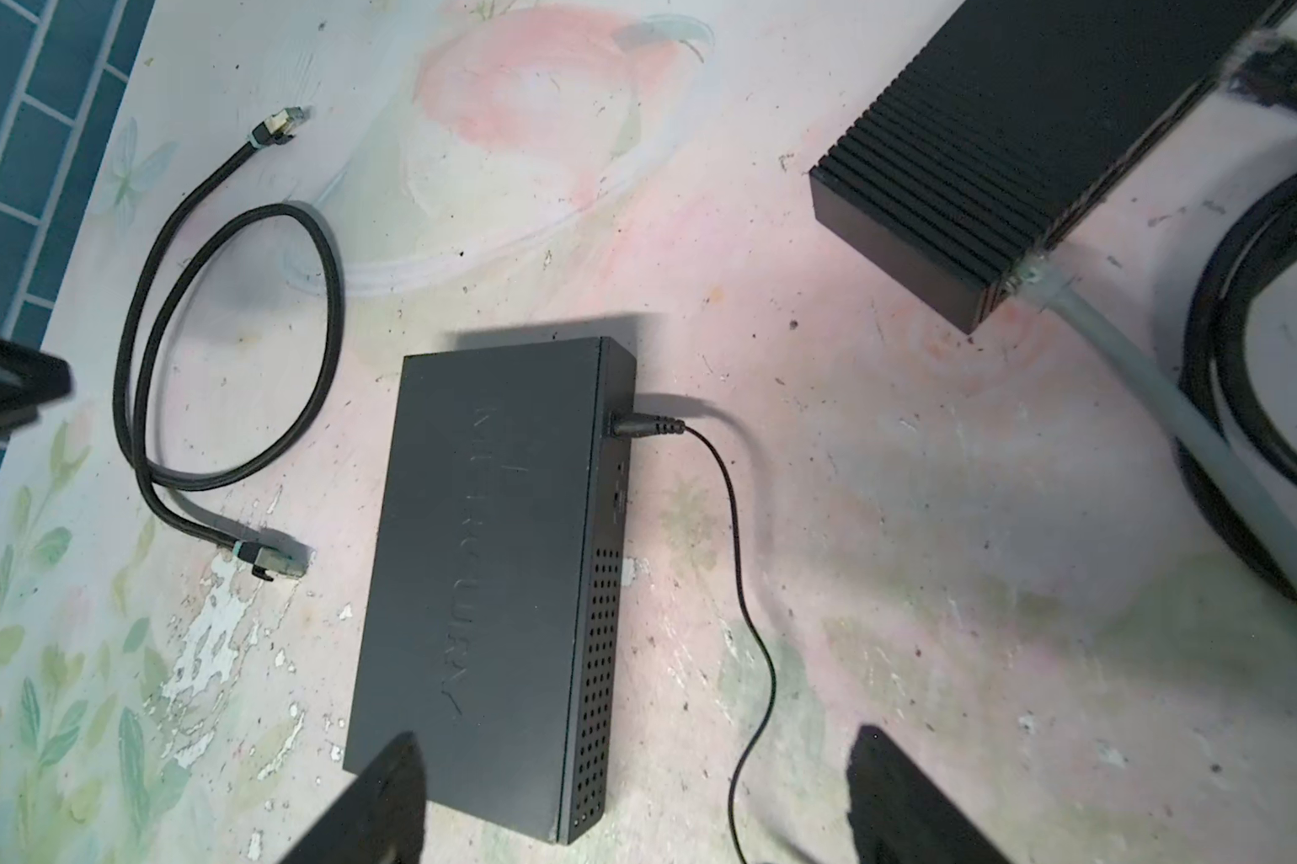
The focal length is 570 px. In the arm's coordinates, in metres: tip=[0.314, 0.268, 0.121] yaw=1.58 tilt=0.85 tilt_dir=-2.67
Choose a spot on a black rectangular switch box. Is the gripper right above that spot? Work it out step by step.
Black rectangular switch box: at (493, 597)
Spot straight below the gripper: (768, 680)
Gap right in the picture: about -0.093 m
Gap up in the picture: about 0.025 m
Picture right, in the arm's axes = (cos(yaw), sin(yaw)) = (cos(1.58), sin(1.58)) = (-0.009, 1.000)
Picture up, in the arm's axes = (-sin(yaw), cos(yaw)) = (-1.000, -0.009)
Move = gap right * picture right + gap up * picture up = -0.093 * (-0.009, 1.000) + 0.025 * (-1.000, -0.009) = (-0.024, -0.093) m
New position = tip + move = (0.314, 0.268) + (-0.024, -0.093) = (0.290, 0.175) m
Distance to move = sqrt((-0.024)^2 + (-0.093)^2) = 0.096 m
Lined up (within 0.02 m)? 0.096 >= 0.02, so no
